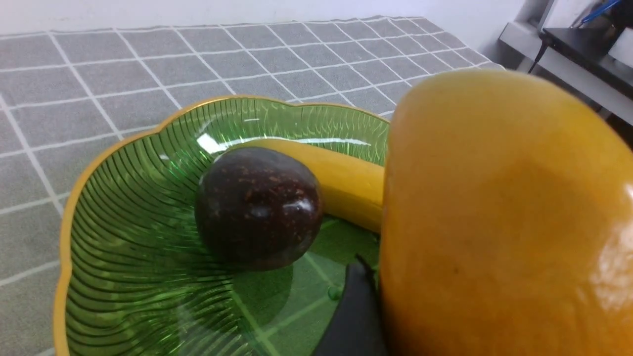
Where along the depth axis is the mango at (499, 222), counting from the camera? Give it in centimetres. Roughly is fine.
About 7 cm.

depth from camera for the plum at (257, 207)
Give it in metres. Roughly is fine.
That's 0.19 m.

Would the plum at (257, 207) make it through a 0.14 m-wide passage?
yes

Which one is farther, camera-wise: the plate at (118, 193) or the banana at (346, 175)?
The banana.

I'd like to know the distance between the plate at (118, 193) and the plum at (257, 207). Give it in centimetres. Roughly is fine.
approx 6 cm

